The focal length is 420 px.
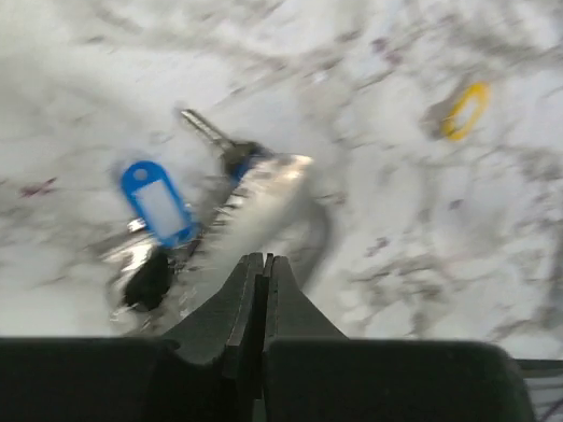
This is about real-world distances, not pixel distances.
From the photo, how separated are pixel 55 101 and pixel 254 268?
11.9cm

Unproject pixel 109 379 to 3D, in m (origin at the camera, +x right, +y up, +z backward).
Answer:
(-0.013, -0.013, -0.031)

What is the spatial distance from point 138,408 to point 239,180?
201 millimetres

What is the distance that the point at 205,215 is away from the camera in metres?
0.229

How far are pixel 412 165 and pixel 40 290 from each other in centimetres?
24.1

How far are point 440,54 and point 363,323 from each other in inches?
7.98

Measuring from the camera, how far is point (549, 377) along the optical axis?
0.571 meters

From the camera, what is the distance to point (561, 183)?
0.419 metres

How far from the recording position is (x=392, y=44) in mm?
257

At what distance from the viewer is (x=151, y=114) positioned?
19.8 centimetres

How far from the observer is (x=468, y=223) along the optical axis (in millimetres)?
358

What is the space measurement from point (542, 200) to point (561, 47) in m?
0.143

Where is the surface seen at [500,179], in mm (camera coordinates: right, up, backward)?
(189, 27, -361)

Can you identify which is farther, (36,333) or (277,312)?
(36,333)

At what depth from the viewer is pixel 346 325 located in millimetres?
318

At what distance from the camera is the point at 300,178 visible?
0.251m

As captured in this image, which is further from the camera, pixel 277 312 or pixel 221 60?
pixel 221 60

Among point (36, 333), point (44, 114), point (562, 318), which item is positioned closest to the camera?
point (44, 114)

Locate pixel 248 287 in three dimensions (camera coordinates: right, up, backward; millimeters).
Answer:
(-9, -20, -109)

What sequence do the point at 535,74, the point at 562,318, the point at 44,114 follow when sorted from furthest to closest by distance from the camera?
the point at 562,318, the point at 535,74, the point at 44,114

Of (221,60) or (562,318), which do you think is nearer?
(221,60)

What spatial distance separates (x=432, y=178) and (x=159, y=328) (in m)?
0.218

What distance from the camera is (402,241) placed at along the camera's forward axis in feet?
1.049
